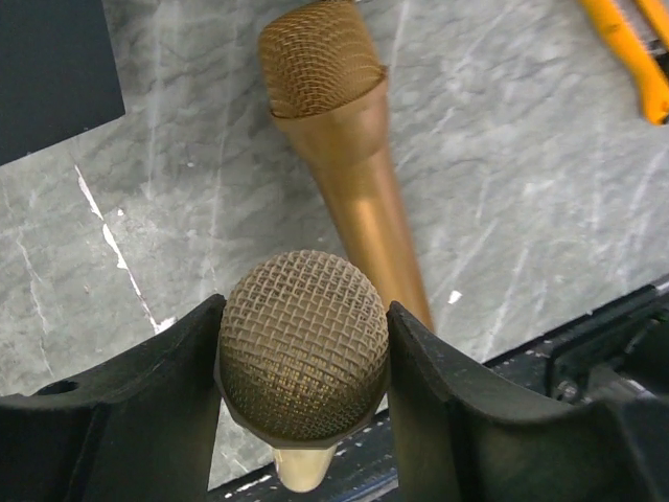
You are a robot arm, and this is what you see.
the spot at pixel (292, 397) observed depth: 0.110 meters.
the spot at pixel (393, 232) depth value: 0.210 meters.
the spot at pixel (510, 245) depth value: 0.293 meters.
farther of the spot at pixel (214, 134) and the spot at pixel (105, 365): The spot at pixel (214, 134).
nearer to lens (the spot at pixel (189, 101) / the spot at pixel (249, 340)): The spot at pixel (249, 340).
